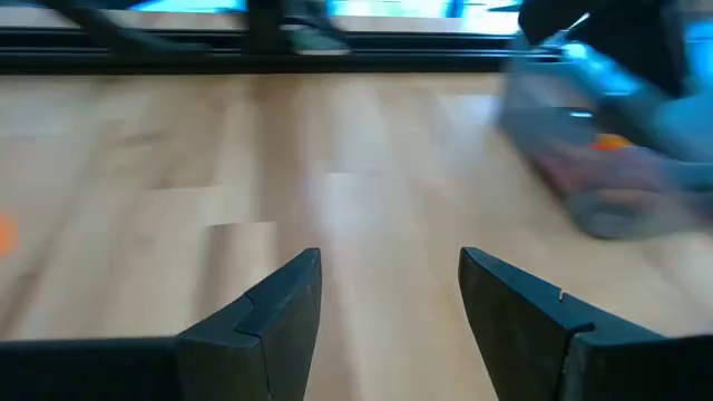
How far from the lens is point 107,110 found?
332mm

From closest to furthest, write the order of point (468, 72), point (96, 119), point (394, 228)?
point (394, 228) → point (96, 119) → point (468, 72)

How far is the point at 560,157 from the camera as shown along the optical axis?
28.2 cm

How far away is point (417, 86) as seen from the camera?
413 mm

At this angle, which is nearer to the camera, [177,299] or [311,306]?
[311,306]

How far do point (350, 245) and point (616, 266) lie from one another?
7.41 inches

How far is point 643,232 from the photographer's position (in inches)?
10.57

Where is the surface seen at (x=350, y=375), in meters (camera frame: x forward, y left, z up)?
(0.188, 0.007, -0.091)

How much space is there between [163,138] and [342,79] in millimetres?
199

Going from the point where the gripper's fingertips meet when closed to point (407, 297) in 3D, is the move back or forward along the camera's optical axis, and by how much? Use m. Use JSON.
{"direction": "forward", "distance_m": 0.114}

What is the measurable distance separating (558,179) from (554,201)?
0.019m

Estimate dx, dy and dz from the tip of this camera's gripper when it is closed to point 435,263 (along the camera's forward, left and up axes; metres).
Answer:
(0.134, -0.038, -0.023)

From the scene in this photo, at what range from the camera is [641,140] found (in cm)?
35.4

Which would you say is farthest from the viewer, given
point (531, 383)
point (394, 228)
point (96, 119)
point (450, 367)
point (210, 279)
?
point (96, 119)

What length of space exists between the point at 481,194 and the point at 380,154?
9.2 cm

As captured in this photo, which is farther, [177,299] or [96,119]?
[96,119]

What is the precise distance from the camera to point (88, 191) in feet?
0.857

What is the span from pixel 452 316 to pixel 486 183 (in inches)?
5.20

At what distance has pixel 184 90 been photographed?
1.201 feet

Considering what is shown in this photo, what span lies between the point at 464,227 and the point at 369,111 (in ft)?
0.537

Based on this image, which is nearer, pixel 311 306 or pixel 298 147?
pixel 311 306

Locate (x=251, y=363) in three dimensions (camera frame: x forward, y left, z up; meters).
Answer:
(0.052, 0.016, -0.023)

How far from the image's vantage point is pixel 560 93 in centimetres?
41.8

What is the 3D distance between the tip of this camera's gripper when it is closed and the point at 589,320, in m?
0.054

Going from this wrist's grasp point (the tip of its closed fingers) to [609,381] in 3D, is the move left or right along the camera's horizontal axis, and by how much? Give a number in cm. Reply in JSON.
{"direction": "right", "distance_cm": 2.5}

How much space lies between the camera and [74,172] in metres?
0.273

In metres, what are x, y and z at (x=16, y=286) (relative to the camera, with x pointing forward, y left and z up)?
(0.206, 0.199, -0.049)
